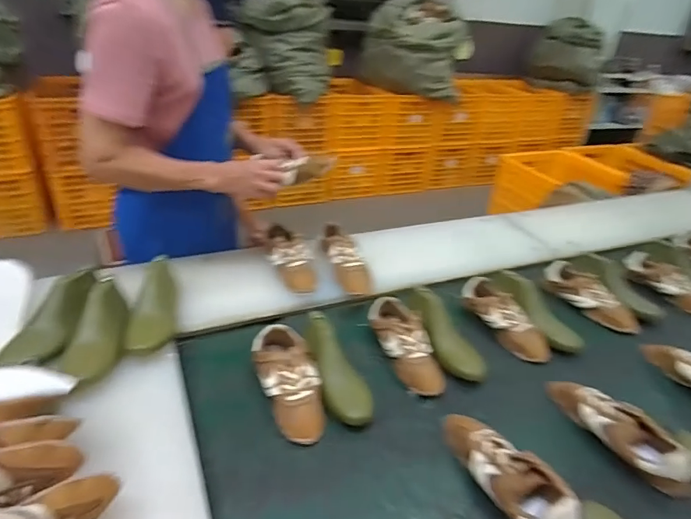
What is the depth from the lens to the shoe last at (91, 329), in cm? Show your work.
Edge pixels: (112, 277), (67, 374)
True size across the view ~ 18.5 cm
Size in pixels = sqrt((112 - 67)**2 + (374 - 277)**2) = 107 px
Focal length ~ 460 px
Depth = focal length * true size / size in pixels = 460 * 18.5 / 107 = 79.5 cm
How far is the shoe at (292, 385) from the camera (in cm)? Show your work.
Edge pixels: (267, 325), (315, 443)
True size across the view ~ 22.1 cm
Size in pixels = sqrt((315 - 267)**2 + (443 - 325)**2) = 127 px
Depth = focal length * true size / size in pixels = 460 * 22.1 / 127 = 80.0 cm
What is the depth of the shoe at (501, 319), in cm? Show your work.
Edge pixels: (468, 279), (547, 362)
True size across the view ~ 24.7 cm
Size in pixels = sqrt((547 - 468)**2 + (362 - 279)**2) = 115 px
Depth = focal length * true size / size in pixels = 460 * 24.7 / 115 = 98.8 cm
